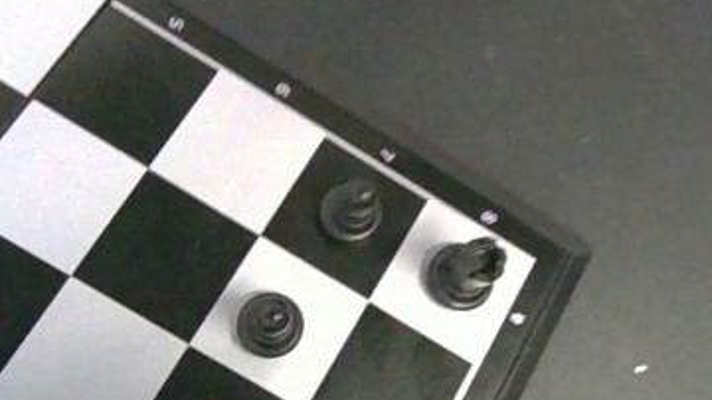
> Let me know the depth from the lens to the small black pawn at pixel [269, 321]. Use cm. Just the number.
18.3
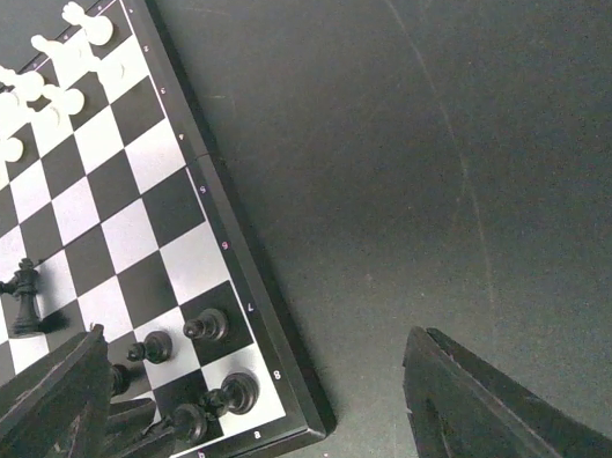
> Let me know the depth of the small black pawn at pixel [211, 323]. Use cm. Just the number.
20.7
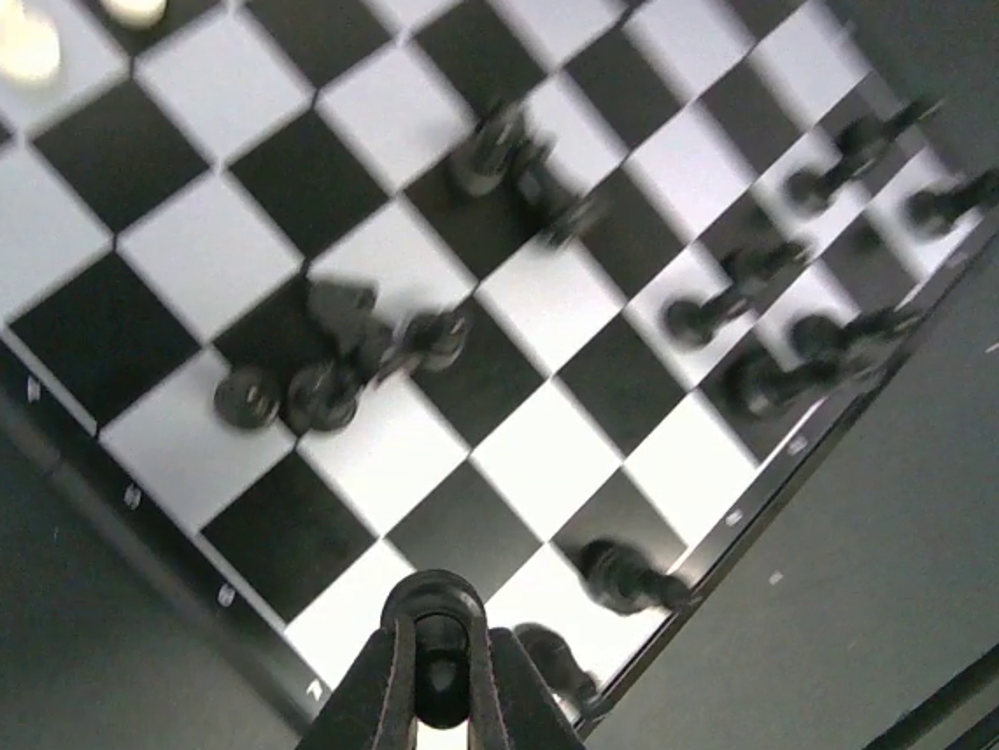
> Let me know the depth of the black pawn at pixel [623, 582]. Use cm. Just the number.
17.6
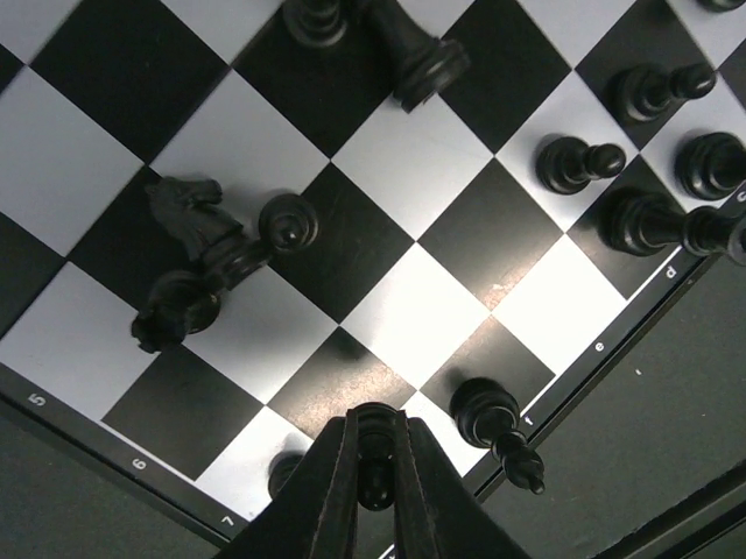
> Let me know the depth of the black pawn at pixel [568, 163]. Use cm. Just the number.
12.1
